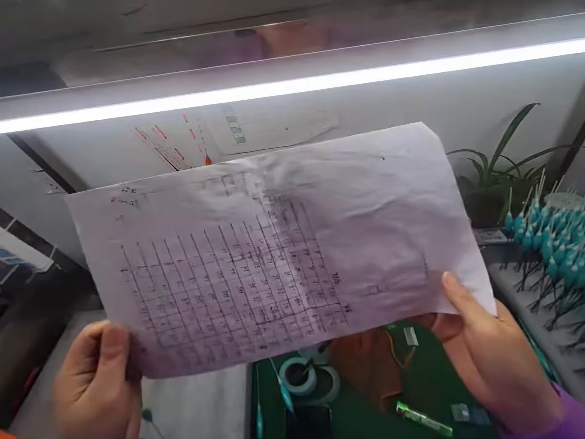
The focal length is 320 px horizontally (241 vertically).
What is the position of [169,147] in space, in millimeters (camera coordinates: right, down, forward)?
(-283, -217, 697)

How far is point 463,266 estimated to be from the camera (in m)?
0.286

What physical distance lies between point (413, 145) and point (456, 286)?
156 millimetres

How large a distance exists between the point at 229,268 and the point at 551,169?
94.2 cm

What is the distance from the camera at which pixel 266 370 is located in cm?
68.8

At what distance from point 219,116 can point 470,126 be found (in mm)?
577

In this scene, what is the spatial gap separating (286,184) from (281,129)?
51.7cm

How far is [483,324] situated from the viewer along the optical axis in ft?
0.863

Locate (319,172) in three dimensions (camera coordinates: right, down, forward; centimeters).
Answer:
(2.1, -4.9, 24.7)

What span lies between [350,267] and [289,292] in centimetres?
5.6

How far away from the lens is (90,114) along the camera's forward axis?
0.216 meters

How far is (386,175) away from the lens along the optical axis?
25.3 centimetres

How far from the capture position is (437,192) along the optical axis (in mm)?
261

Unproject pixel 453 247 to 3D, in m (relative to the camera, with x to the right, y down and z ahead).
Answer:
(0.133, 0.028, 0.281)

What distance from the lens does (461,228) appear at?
0.904ft

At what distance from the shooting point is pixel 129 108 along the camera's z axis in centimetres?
21.4

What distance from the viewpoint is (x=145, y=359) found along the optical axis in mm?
290
